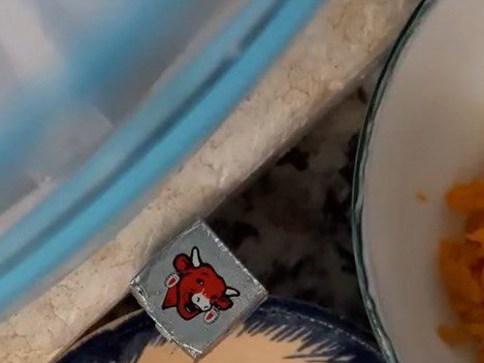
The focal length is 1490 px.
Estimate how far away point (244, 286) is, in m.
0.443
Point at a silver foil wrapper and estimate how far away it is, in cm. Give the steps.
Position in the image: (196, 290)
Edge pixels: (161, 250), (230, 330)
Size in the image = sqrt((230 - 161)^2 + (330 - 250)^2) = 106 px
True size: about 3.1 cm
Depth = focal length * true size / size in the image = 1490 * 3.1 / 106 = 43.6 cm
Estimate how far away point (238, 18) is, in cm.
30.9
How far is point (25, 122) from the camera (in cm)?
28.8
